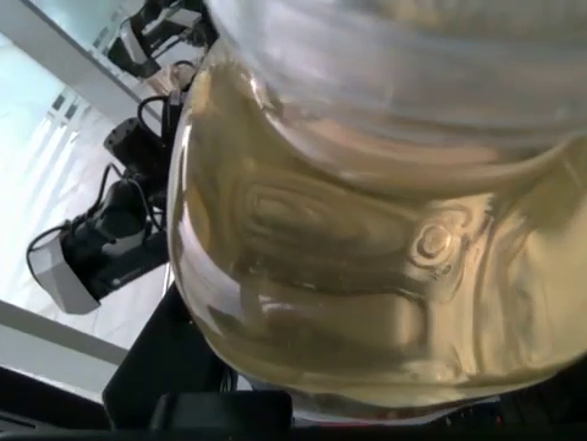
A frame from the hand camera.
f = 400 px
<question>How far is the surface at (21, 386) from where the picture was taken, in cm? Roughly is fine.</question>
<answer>27cm</answer>
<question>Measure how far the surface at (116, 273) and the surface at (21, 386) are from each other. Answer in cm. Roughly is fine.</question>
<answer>33cm</answer>
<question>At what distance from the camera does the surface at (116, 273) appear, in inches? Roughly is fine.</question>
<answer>23in</answer>
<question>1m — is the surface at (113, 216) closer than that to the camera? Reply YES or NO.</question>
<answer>YES</answer>
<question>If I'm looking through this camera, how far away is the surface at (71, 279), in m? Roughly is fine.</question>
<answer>0.59m</answer>
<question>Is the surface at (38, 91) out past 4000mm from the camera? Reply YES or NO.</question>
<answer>NO</answer>
